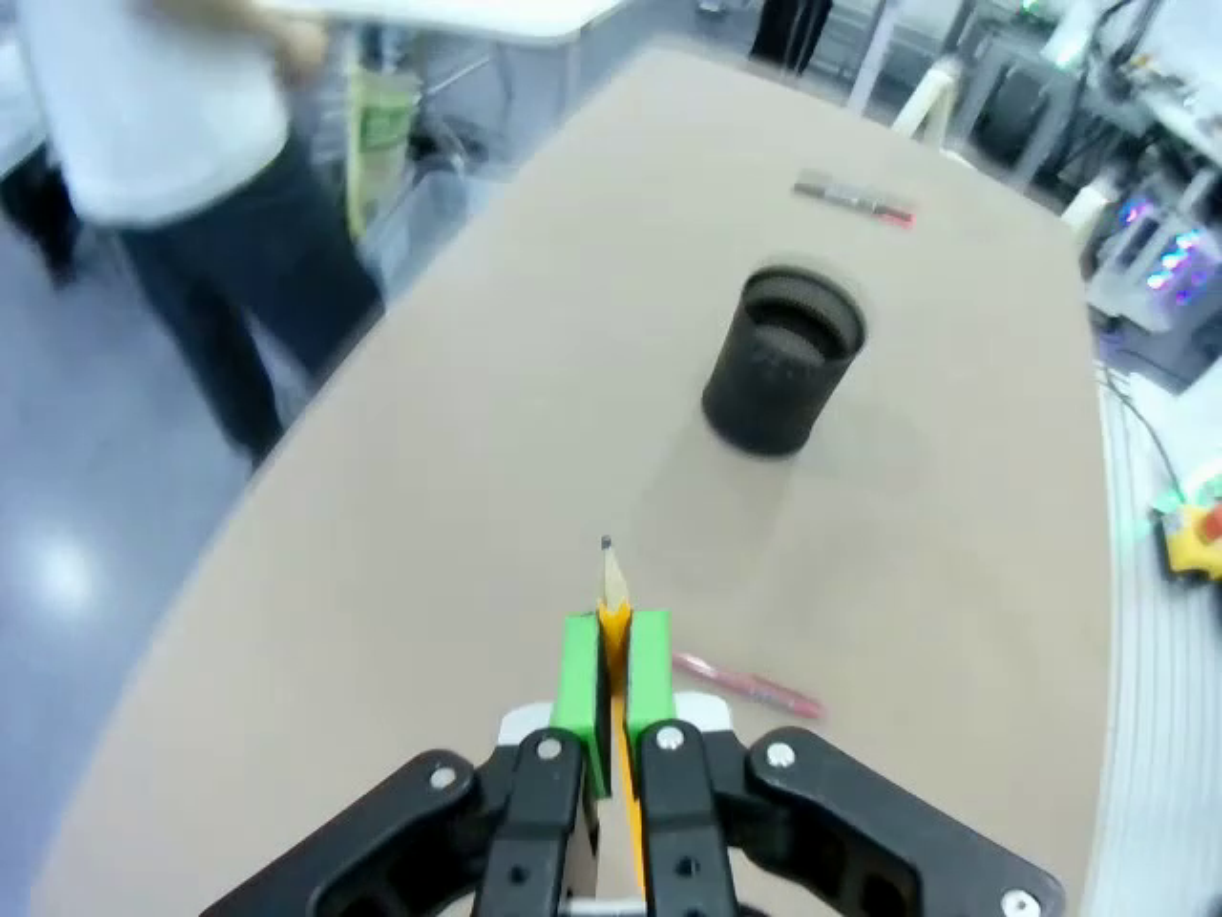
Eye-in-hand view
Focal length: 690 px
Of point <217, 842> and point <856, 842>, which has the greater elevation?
point <856, 842>

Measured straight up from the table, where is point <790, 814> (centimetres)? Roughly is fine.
about 28 cm

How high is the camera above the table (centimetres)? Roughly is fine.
about 38 cm

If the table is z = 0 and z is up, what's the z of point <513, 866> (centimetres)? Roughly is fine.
about 28 cm

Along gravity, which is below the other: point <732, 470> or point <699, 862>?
point <732, 470>

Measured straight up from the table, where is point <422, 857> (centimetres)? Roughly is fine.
about 27 cm

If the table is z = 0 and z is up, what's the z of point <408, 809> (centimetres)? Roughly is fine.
about 27 cm

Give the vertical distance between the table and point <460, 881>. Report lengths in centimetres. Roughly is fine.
about 26 cm

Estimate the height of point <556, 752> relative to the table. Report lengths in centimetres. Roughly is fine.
about 27 cm

